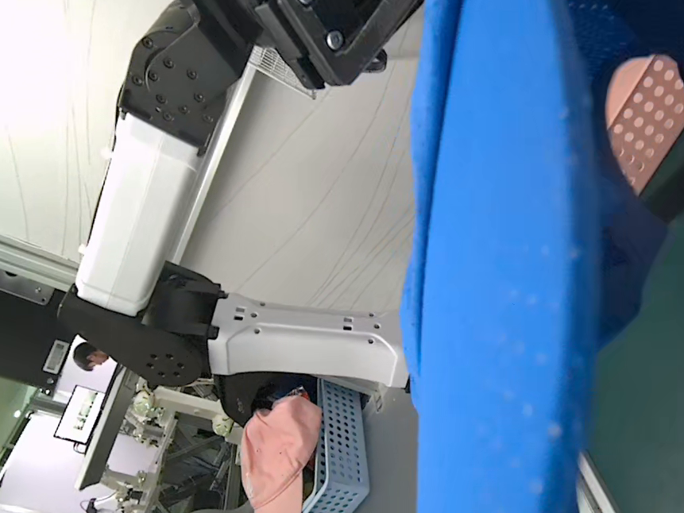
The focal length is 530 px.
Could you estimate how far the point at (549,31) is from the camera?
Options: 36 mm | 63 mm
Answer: 63 mm
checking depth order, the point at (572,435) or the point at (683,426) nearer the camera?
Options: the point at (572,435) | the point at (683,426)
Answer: the point at (572,435)
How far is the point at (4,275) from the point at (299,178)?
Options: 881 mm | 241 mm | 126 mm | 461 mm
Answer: 461 mm
